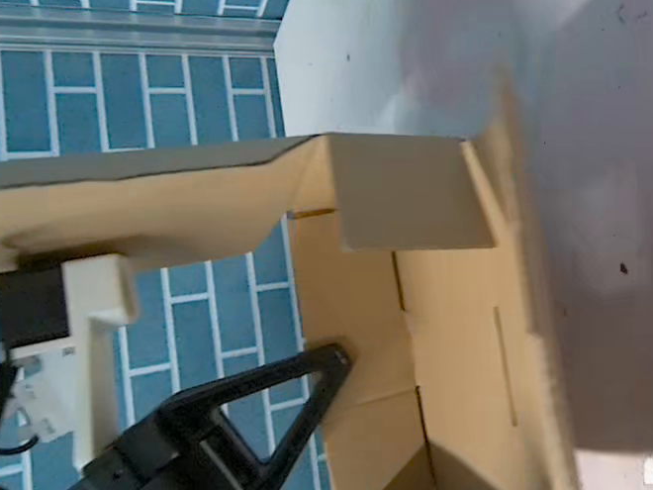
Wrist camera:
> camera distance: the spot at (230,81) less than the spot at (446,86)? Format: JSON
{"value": false}
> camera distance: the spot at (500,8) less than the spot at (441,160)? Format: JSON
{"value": false}
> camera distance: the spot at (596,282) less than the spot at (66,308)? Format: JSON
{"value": true}
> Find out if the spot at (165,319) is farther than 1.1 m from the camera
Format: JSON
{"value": false}
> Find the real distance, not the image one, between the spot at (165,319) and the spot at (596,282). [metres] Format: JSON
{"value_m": 0.625}
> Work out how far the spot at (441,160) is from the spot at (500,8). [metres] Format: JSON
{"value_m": 0.119}
